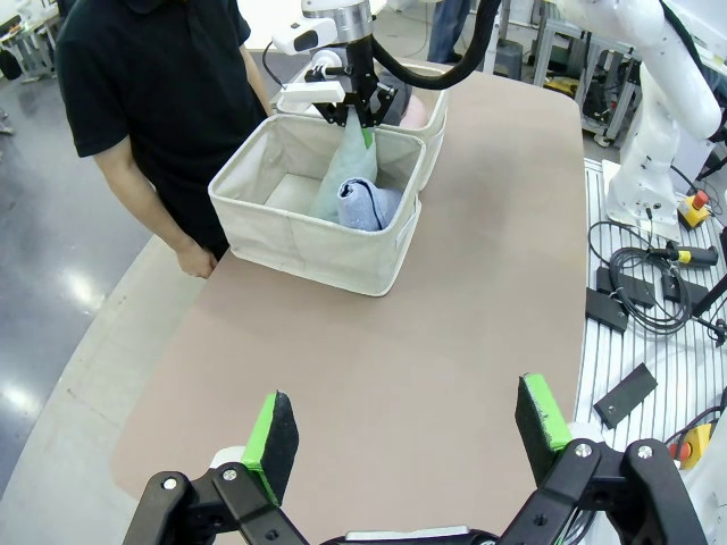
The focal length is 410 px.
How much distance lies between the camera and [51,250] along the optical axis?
1855mm

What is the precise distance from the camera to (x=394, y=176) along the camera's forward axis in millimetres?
693

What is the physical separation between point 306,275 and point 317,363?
143 millimetres

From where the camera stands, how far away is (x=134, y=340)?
152.6 cm

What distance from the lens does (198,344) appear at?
1.886ft

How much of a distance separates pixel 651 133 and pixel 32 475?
237.1 centimetres

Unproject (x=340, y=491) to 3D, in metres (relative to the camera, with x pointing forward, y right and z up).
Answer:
(0.462, -0.026, -0.265)

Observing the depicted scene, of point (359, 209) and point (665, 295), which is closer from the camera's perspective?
point (359, 209)

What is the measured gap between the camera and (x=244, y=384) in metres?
0.542

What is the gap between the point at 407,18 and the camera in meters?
3.435

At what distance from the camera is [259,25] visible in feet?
4.192

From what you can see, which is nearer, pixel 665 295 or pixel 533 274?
pixel 533 274

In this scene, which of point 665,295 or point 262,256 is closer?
point 262,256

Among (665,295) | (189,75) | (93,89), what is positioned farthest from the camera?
(665,295)

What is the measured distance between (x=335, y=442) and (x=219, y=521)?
43.6 cm

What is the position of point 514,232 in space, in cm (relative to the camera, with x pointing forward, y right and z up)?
(68.2, 26.6, 7.7)

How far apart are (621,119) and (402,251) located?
2264 mm

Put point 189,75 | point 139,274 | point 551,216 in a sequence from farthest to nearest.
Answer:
1. point 139,274
2. point 551,216
3. point 189,75

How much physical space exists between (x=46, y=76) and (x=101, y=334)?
4.160 meters

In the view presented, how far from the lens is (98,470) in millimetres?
1203

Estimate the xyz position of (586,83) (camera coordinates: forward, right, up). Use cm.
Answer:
(202.3, 135.2, 115.9)

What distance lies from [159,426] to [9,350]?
1.796m

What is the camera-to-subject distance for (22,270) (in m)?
1.784
